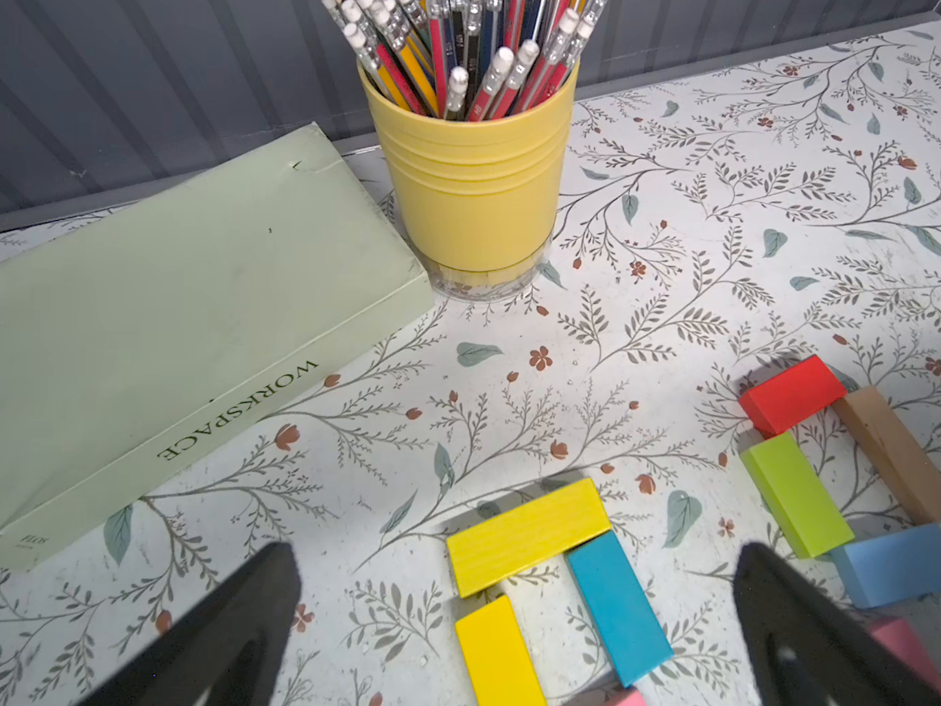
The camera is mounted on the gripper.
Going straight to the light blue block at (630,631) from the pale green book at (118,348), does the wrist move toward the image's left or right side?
Right.
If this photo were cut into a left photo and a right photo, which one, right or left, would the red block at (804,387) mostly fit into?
Right.
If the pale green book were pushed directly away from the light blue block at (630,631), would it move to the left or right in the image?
Left.
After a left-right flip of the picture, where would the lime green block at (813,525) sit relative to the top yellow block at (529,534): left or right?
Left.
